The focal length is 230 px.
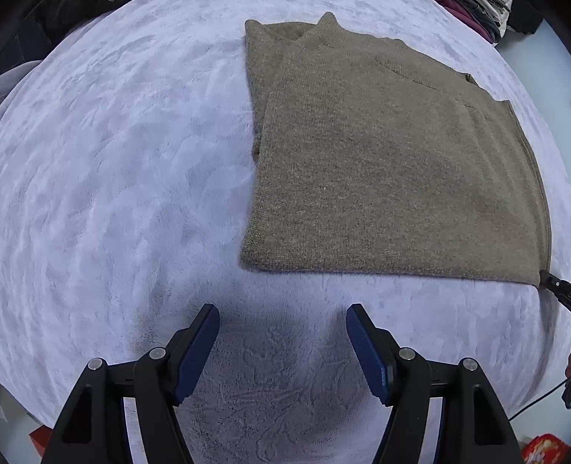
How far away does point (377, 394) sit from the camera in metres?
0.064

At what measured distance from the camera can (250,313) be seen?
0.126 m

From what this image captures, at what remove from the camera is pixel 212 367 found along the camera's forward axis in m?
0.115

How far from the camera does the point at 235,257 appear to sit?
132 millimetres

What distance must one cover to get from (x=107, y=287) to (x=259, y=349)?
0.108m

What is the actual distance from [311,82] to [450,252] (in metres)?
0.173

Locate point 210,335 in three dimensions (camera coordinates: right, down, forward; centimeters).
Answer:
(-3.6, 4.9, 9.7)

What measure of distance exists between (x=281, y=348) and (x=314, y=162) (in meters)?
0.117

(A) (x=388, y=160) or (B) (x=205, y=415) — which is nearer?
(B) (x=205, y=415)

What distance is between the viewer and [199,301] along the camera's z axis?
0.124m

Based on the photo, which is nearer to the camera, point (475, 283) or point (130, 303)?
point (130, 303)

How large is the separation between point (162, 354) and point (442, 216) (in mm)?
194

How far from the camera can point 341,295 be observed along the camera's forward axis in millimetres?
133

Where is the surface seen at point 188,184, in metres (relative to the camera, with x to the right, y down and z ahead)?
(-0.063, -0.031, 0.139)

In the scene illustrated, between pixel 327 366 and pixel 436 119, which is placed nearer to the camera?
pixel 327 366

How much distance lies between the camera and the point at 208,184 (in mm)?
141

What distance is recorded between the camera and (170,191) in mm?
136

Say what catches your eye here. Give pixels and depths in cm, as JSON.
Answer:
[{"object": "sweater", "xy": [393, 153], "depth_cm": 15.5}, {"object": "fuzzy white blanket", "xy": [112, 179], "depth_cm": 13.3}]
